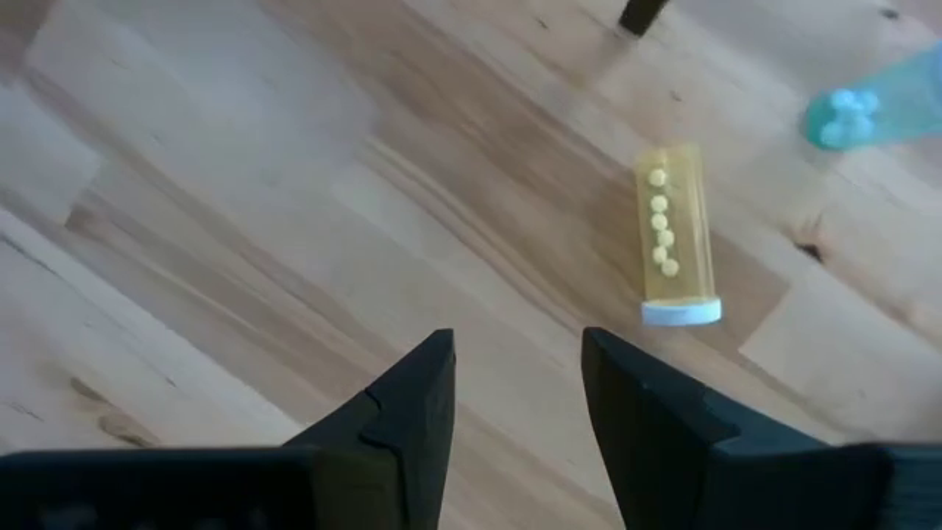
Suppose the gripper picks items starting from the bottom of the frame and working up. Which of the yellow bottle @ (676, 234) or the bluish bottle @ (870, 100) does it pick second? the bluish bottle
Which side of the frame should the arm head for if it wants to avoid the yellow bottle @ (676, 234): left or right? left
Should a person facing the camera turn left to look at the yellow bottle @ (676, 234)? yes
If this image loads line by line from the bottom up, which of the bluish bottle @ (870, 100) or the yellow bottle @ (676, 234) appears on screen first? the yellow bottle
